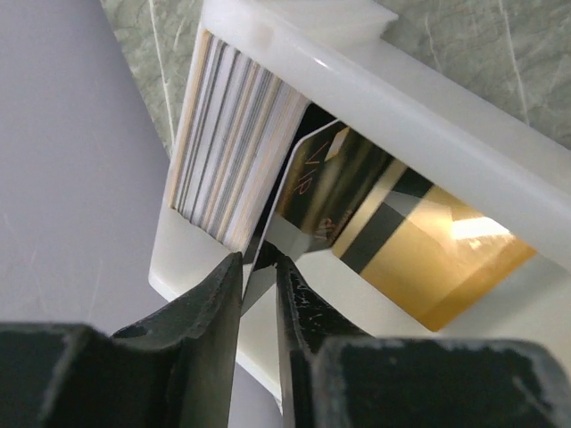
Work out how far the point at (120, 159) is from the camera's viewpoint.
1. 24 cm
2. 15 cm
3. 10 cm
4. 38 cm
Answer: 1.
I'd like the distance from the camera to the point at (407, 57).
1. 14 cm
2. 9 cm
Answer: 1.
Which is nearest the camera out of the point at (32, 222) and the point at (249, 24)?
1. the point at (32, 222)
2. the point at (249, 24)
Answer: 2.
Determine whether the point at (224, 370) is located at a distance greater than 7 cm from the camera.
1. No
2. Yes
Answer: 2.
